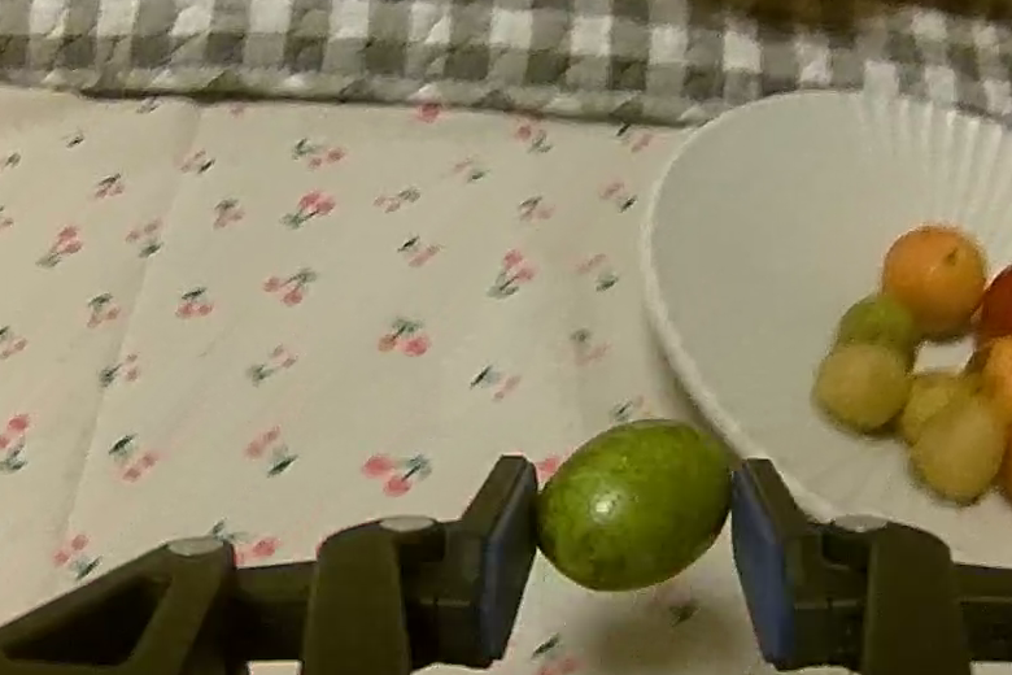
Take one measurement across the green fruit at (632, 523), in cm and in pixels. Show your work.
Real size ≈ 2.8 cm
Edges: (628, 591), (640, 420)
Apparent size = √((640 − 628)² + (591 − 420)²) = 171 px
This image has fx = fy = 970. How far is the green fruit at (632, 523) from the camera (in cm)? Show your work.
Distance = focal length × real size ÷ apparent size = 970 × 2.8 ÷ 171 = 15.9 cm
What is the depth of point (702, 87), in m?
0.372
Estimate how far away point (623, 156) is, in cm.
35.9
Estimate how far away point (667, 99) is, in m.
0.369
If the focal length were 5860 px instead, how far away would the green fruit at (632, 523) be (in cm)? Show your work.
Distance = focal length × real size ÷ apparent size = 5860 × 2.8 ÷ 171 = 96.0 cm
